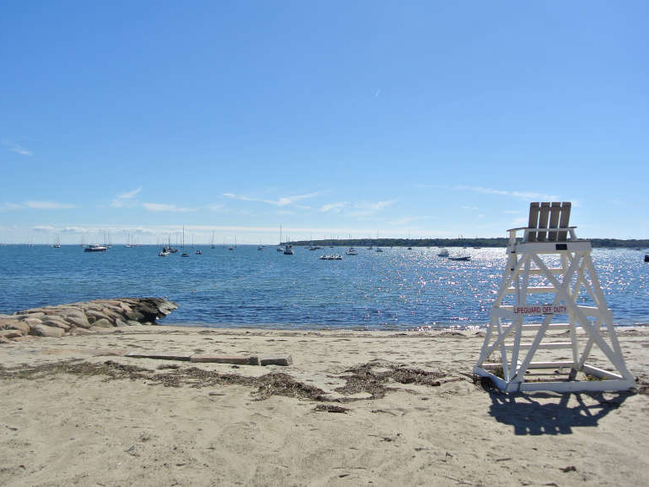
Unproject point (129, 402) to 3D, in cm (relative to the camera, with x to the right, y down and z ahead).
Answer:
(-309, 253, 682)

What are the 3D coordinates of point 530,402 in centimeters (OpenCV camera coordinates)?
(328, 254, 685)

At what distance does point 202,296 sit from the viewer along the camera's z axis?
1419 inches

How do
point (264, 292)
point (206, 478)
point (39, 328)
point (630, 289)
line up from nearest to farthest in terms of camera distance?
point (206, 478), point (39, 328), point (264, 292), point (630, 289)

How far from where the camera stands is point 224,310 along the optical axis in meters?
28.5

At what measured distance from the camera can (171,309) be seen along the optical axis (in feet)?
93.8

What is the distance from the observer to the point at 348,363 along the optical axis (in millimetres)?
9974

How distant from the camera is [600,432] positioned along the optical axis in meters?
5.72

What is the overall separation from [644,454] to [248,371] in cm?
651

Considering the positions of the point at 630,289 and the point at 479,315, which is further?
the point at 630,289

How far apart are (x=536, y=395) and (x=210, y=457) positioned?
5.32 metres

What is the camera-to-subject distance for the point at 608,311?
23.5ft

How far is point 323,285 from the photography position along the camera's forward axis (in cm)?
4831

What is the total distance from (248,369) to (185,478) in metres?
4.43

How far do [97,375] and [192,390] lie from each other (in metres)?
2.25

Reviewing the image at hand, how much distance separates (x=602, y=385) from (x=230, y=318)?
20.8m

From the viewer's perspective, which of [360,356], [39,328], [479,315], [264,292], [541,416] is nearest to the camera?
[541,416]

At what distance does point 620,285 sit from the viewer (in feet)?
182

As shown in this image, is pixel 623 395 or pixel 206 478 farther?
pixel 623 395

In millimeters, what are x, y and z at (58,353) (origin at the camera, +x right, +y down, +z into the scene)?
(-6345, 2642, 10233)

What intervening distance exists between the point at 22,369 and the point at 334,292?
3269cm

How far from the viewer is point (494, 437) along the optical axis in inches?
219

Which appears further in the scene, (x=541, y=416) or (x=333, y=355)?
(x=333, y=355)
